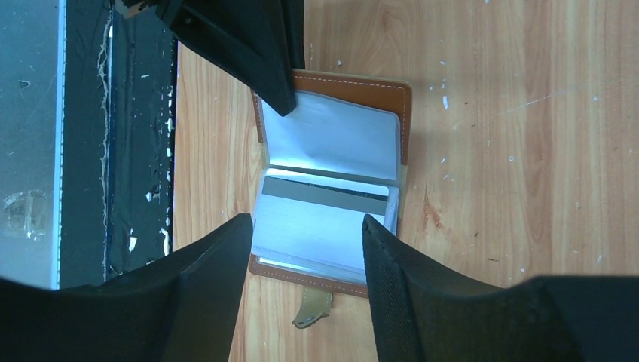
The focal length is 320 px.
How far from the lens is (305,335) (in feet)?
0.774

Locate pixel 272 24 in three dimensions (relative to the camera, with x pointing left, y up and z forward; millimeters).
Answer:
(21, 73, 153)

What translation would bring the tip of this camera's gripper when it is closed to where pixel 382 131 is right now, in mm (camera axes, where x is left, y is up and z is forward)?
(-43, 46, 34)

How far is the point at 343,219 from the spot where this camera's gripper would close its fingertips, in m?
0.068

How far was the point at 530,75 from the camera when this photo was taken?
7.87 inches

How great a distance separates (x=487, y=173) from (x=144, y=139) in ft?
0.885

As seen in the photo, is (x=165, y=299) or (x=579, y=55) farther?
(x=579, y=55)

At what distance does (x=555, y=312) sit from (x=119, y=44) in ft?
1.146

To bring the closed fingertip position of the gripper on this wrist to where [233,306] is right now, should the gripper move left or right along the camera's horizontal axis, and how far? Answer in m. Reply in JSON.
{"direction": "left", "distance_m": 0.025}

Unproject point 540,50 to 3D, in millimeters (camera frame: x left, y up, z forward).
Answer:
(-139, 80, 199)

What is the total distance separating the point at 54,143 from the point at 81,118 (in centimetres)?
4.0

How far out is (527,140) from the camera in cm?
20.0

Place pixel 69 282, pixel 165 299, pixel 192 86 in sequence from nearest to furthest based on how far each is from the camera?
pixel 165 299 → pixel 192 86 → pixel 69 282

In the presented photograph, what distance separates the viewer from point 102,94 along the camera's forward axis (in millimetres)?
288

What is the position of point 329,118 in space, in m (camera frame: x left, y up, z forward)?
(-0.008, 0.036, 0.192)

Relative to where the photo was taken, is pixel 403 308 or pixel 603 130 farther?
pixel 603 130

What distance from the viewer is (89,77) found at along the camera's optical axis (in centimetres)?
29.2

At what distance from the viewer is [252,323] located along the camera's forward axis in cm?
24.8

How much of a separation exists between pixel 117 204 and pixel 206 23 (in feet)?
0.631

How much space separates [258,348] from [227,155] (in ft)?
0.491

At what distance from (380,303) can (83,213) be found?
29.9cm

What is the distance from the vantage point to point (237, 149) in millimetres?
254

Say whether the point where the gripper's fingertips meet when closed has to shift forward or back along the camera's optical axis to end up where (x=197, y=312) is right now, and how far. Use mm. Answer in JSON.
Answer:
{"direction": "back", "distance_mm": 64}

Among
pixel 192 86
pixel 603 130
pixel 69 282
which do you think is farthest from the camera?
pixel 69 282

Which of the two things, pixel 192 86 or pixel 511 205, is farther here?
pixel 192 86

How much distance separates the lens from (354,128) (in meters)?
0.189

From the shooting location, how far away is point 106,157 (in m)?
0.285
